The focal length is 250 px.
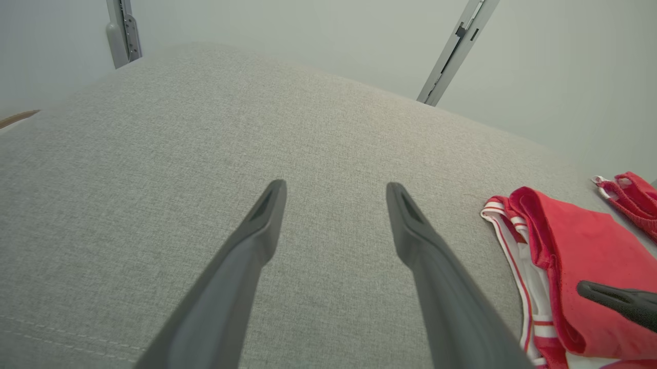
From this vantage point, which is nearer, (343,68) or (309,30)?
(309,30)

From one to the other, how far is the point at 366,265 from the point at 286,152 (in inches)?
5.48

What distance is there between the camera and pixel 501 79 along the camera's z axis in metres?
0.810

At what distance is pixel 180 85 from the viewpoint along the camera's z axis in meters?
0.315

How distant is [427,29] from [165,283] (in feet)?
2.877

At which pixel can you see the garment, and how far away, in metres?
[580,246], 0.236 metres

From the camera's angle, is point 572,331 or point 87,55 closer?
point 572,331

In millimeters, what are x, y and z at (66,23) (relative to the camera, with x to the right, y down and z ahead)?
(-603, -355, 536)

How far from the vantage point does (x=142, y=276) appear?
165mm

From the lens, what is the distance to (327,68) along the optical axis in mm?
841

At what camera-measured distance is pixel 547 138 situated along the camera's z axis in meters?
0.913

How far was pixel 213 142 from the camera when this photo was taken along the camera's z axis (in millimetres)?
254

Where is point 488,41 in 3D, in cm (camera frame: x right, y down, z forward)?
(48.9, -41.2, 74.6)

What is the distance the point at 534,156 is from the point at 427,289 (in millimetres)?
530

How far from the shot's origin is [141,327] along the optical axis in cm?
15.1

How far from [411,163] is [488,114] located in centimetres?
77.2

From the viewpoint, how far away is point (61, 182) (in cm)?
18.7

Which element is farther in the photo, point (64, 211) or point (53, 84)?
point (53, 84)
